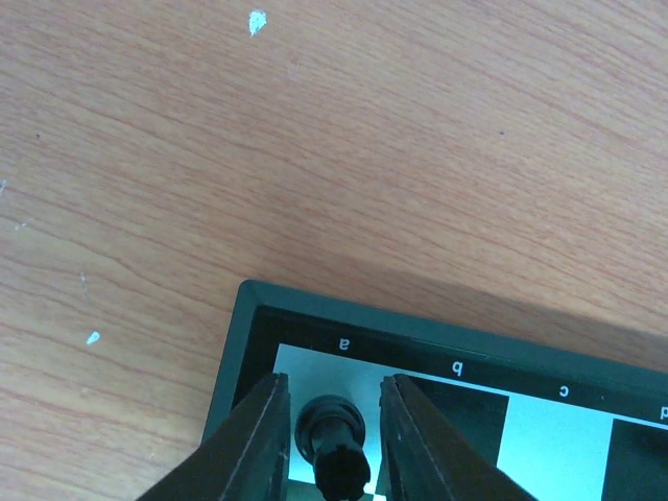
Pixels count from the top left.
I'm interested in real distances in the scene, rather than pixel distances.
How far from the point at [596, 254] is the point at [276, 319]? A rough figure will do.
around 0.11 meters
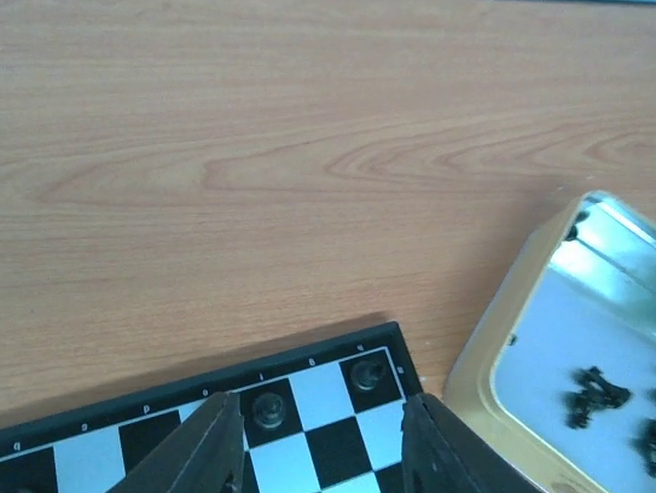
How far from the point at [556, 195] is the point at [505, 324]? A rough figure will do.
around 0.17 meters
